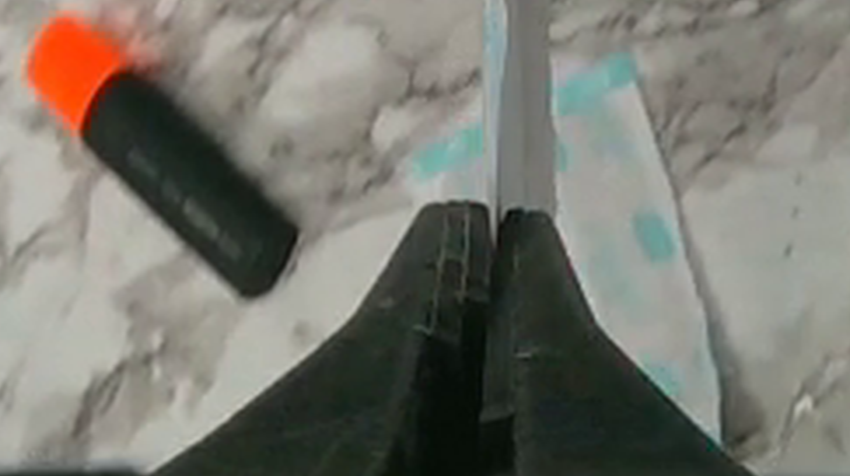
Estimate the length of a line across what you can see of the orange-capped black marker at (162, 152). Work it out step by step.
Actual span ≈ 2.3 cm
Endpoints: (131, 185), (192, 123)
Span in the image = √((192 − 131)² + (185 − 123)²) = 87 px
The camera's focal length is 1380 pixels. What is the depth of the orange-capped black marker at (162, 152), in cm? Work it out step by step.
Distance from the camera = focal length × actual span / span in the image = 1380 × 2.3 / 87 = 36.5 cm
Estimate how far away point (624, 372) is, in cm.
9.8
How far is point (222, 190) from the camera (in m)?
0.349
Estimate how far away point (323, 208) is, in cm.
34.3
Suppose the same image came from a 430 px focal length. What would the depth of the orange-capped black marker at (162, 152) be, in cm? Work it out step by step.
Distance from the camera = focal length × actual span / span in the image = 430 × 2.3 / 87 = 11.4 cm
